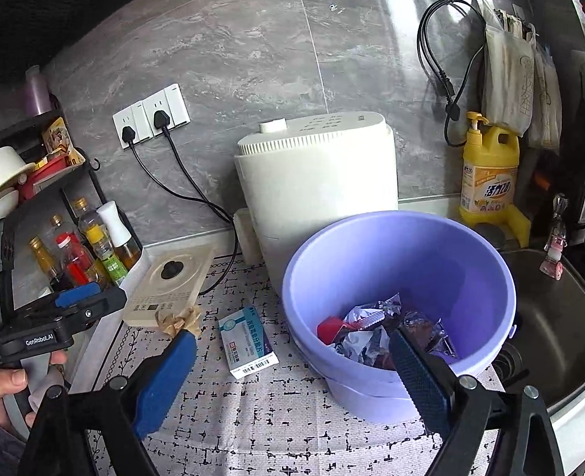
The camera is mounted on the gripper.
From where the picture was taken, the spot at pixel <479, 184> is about 41 cm away.
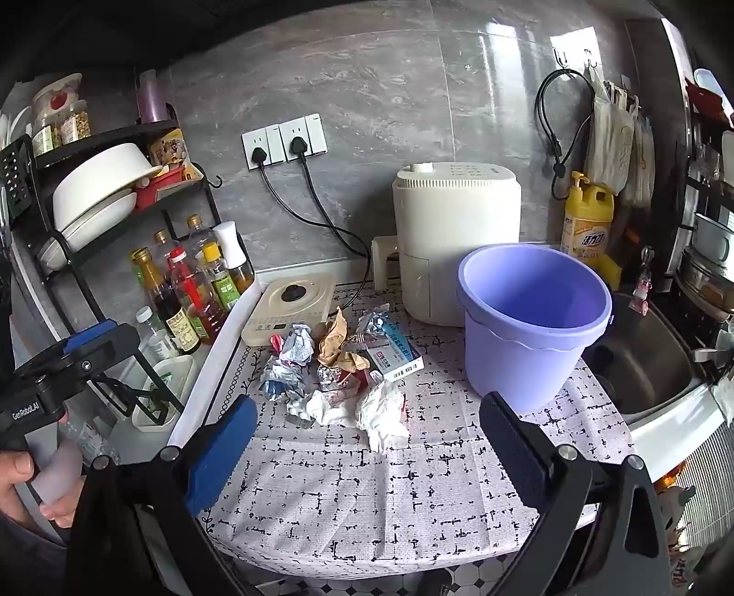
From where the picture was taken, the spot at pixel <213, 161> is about 50 cm away.
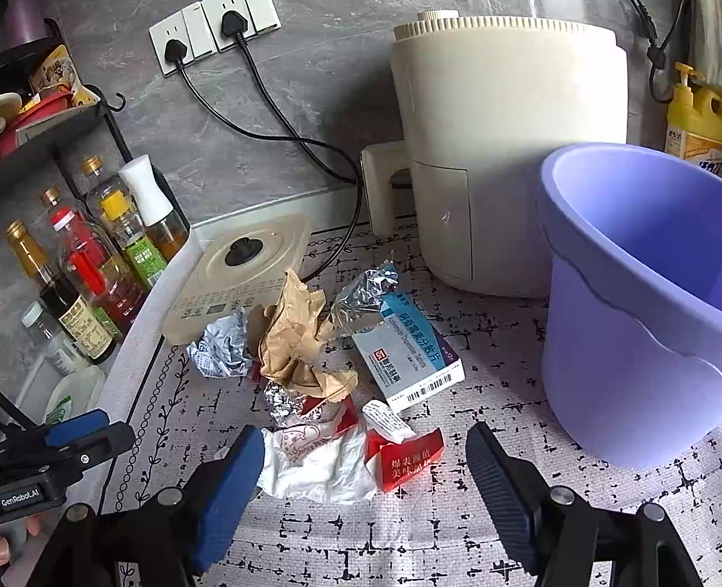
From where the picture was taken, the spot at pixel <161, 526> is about 6 cm away.
